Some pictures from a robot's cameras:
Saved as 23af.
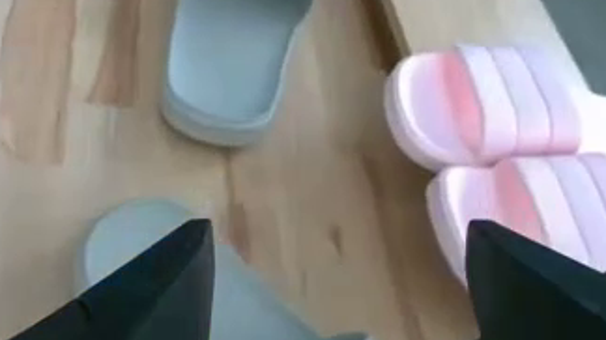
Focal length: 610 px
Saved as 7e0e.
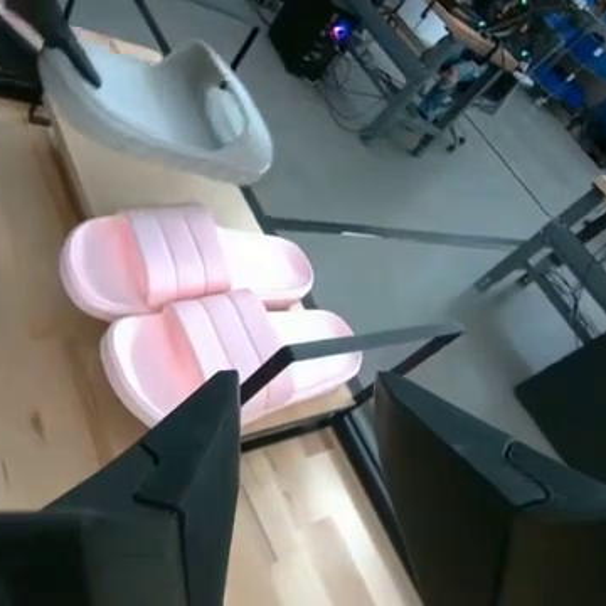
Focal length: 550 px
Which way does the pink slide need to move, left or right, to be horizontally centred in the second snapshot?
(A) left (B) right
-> B
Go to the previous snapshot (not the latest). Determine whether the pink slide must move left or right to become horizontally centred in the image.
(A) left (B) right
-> A
